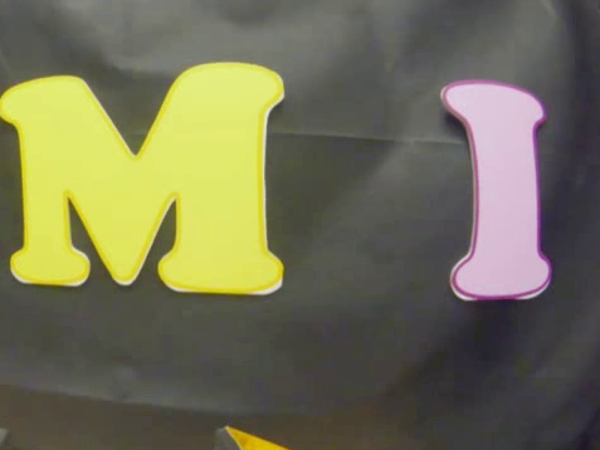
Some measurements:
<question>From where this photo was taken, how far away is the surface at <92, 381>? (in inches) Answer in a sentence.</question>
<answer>The distance between the lens and the surface at <92, 381> is 17 in.</answer>
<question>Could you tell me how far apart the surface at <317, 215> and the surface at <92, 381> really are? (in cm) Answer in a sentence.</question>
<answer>The segment joining the surface at <317, 215> and the surface at <92, 381> has a length of 38 cm.</answer>
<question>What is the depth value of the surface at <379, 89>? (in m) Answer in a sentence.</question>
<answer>The camera sees the surface at <379, 89> at a depth of 0.48 m.</answer>
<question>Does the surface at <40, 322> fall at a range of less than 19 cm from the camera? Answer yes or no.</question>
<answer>no</answer>
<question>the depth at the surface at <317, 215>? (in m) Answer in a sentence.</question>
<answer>Measured from the camera, the surface at <317, 215> is 0.48 m away.</answer>
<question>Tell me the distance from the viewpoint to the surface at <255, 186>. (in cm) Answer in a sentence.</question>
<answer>The camera sees the surface at <255, 186> at a depth of 47 cm.</answer>
